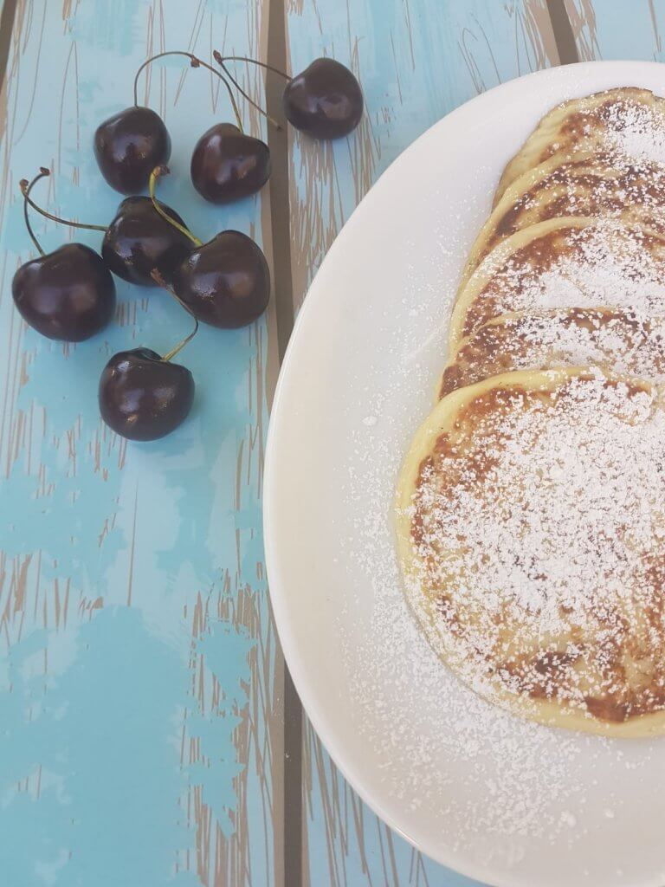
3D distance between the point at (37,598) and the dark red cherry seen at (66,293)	3.0 inches
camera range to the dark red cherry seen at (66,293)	11.6 inches
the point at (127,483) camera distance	11.8 inches
